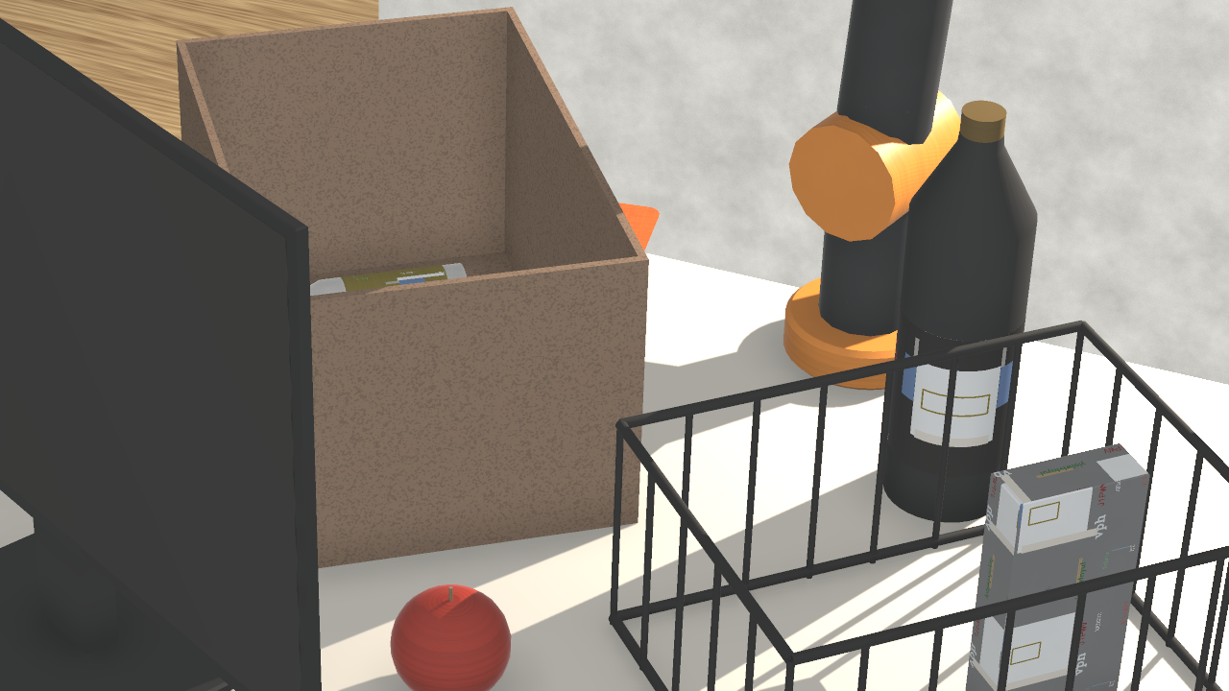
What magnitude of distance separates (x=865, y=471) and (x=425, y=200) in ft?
1.428

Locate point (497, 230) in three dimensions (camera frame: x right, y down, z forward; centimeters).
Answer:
(-9.4, -9.2, 248.7)

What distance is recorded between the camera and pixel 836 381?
206.6 cm

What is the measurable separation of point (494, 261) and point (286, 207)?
17.7 centimetres

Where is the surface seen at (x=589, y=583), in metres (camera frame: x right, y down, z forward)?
(-0.018, 0.164, 2.144)

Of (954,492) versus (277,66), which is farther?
(277,66)

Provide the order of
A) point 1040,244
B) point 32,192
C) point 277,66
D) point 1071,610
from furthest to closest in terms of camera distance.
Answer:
point 1040,244, point 277,66, point 1071,610, point 32,192

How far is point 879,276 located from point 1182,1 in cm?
47.5

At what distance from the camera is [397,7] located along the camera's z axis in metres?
2.917

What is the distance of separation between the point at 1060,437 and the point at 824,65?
1.929 ft

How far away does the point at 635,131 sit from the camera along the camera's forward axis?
9.486ft

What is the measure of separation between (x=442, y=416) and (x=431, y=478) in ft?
0.169

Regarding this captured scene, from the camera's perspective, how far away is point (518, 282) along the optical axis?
2064 millimetres

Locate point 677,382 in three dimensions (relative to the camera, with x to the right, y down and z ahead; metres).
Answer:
(0.048, 0.028, 2.355)

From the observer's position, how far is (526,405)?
2.121 meters

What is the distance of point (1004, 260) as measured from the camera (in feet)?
6.887

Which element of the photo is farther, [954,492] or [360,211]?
[360,211]

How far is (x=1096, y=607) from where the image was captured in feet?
6.537

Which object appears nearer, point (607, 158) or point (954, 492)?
point (954, 492)

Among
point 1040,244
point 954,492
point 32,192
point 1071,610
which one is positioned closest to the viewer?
point 32,192

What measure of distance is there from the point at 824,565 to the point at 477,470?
0.820ft

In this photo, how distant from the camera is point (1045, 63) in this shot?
8.856 feet

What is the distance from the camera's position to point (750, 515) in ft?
6.895
